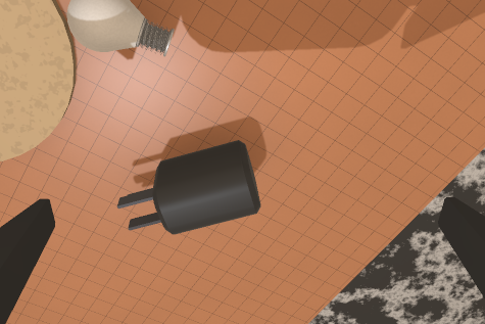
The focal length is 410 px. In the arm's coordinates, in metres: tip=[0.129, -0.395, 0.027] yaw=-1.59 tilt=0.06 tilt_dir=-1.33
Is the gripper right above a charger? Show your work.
Charger: pixel (199, 190)
Spot straight below the gripper: (229, 101)
Offset right in the image ≈ -0.015 m
Offset up in the image ≈ -0.025 m
Image right, in the arm's axes = (cos(yaw), sin(yaw)) = (cos(-1.59), sin(-1.59)) = (-0.019, -1.000)
Image up, in the arm's axes = (-sin(yaw), cos(yaw)) = (1.000, -0.019)
Move = offset right * image right + offset up * image up = -0.015 * (-0.019, -1.000) + (-0.025) * (1.000, -0.019) = (-0.025, 0.015) m
Goal = tip + move = (0.129, -0.395) + (-0.025, 0.015) = (0.104, -0.380) m
Length of the move = sqrt((-0.025)^2 + 0.015^2) = 0.029 m
Lined up (within 0.02 m)? 0.029 >= 0.02, so no
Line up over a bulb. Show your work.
Bulb: pixel (112, 21)
Spot straight below the gripper: (229, 101)
Offset right in the image ≈ -0.044 m
Offset up in the image ≈ 0.042 m
Image right, in the arm's axes = (cos(yaw), sin(yaw)) = (cos(-1.59), sin(-1.59)) = (-0.019, -1.000)
Image up, in the arm's axes = (-sin(yaw), cos(yaw)) = (1.000, -0.019)
Move = offset right * image right + offset up * image up = -0.044 * (-0.019, -1.000) + 0.042 * (1.000, -0.019) = (0.043, 0.043) m
Goal = tip + move = (0.129, -0.395) + (0.043, 0.043) = (0.172, -0.352) m
Length of the move = sqrt(0.043^2 + 0.043^2) = 0.061 m
Already lined up (within 0.02 m)? 0.061 >= 0.02, so no
